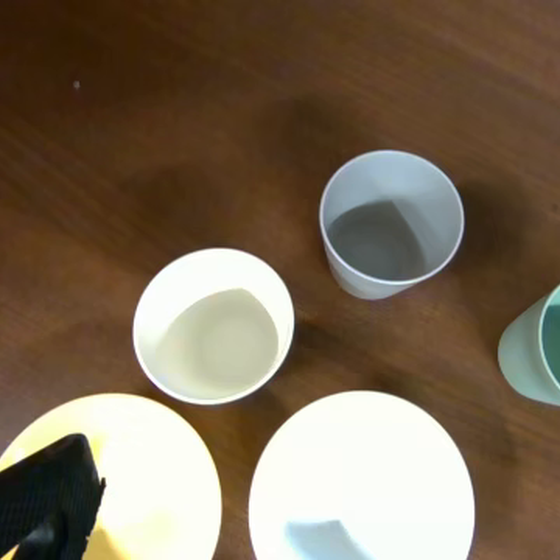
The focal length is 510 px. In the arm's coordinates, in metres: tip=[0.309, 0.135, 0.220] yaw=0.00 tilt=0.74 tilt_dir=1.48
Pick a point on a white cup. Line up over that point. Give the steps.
White cup: pixel (392, 207)
Spot straight below the gripper: (312, 439)
Error right in the picture: about 0.049 m
Error up in the picture: about 0.145 m
Picture right, in the arm's axes = (cos(yaw), sin(yaw)) = (cos(0.00), sin(0.00)) = (1.000, 0.000)
Picture up, in the arm's axes = (-sin(yaw), cos(yaw)) = (0.000, 1.000)
Move = error right * picture right + error up * picture up = 0.049 * (1.000, 0.000) + 0.145 * (0.000, 1.000) = (0.049, 0.145) m
Goal = tip + move = (0.309, 0.135) + (0.049, 0.145) = (0.358, 0.280) m
Length of the move = sqrt(0.049^2 + 0.145^2) = 0.153 m
Already lined up (within 0.02 m)? 0.153 >= 0.02, so no
